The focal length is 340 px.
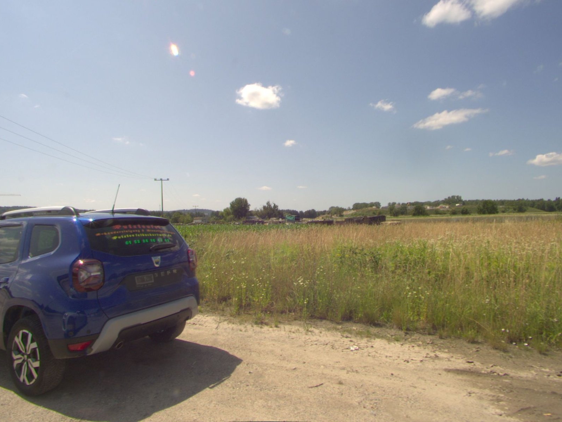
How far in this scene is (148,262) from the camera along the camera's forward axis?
10.9ft

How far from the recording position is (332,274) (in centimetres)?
666

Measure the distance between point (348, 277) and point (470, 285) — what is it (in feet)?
7.00

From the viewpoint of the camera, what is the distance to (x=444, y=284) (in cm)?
608

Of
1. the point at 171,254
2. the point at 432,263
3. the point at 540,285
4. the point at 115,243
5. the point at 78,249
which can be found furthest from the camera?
the point at 432,263

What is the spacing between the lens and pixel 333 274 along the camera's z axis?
20.1 feet

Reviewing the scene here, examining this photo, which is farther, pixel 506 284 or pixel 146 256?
pixel 506 284

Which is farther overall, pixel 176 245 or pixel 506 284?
pixel 506 284

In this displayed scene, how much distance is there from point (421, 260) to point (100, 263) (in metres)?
5.87

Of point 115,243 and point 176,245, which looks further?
point 176,245

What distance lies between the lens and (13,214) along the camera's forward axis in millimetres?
3869

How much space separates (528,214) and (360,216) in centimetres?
2697

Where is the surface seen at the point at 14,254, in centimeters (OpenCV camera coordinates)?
(-262, 41, 328)

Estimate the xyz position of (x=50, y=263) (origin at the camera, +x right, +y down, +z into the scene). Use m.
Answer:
(-2.06, 0.45, 2.99)

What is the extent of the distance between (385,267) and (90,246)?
4.90 m

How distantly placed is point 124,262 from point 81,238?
1.37ft

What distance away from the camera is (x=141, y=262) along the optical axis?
3.28 meters

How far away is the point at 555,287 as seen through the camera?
179 inches

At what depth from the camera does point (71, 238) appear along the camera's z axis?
3023 mm

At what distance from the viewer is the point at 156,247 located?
11.2ft

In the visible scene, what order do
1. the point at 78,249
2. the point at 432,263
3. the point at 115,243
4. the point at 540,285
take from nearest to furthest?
the point at 78,249 → the point at 115,243 → the point at 540,285 → the point at 432,263

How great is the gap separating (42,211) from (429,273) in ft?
18.2

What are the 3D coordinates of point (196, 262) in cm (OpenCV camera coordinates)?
(-103, 61, 418)
